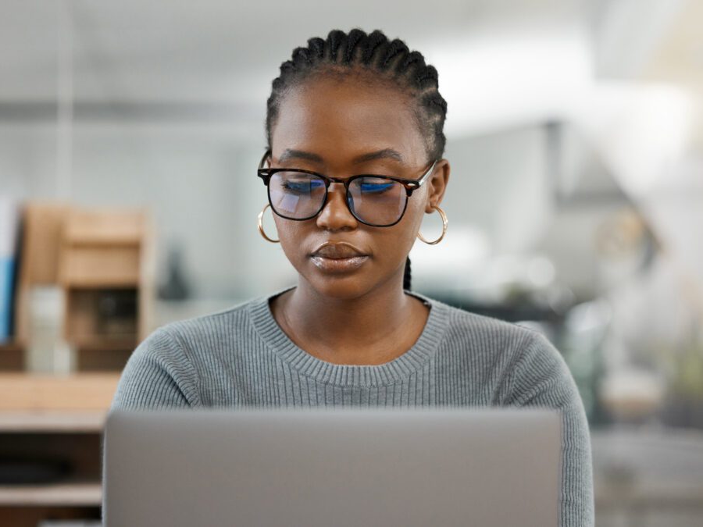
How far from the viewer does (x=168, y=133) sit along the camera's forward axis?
10.7 feet

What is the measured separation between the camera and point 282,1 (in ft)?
10.5

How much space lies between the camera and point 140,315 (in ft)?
8.36

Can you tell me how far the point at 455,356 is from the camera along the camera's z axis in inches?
42.3

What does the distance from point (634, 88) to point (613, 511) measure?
168 centimetres

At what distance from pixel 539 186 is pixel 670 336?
804 mm

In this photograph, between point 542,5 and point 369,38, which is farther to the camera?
point 542,5

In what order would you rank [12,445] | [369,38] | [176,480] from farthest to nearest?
1. [12,445]
2. [369,38]
3. [176,480]

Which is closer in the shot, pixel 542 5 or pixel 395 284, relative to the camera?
pixel 395 284

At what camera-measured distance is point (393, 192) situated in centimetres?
99

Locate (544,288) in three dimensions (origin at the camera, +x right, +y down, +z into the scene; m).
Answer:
(0.76, 0.10, 3.42)

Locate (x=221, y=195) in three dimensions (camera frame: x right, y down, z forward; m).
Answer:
(-0.48, -0.25, 3.19)

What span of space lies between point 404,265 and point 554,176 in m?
2.50

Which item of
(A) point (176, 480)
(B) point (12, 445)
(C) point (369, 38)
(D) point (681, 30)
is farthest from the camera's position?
(D) point (681, 30)

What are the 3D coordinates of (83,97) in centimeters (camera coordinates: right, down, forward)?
(-100, -62, 324)

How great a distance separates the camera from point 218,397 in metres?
1.03

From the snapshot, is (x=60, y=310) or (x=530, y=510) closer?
(x=530, y=510)

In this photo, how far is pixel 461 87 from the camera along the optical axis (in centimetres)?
344

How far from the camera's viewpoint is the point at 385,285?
1.07 m

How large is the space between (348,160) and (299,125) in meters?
0.08

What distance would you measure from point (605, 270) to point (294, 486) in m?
3.07

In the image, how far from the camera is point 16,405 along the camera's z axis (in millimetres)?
2372

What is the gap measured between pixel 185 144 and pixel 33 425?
133 centimetres
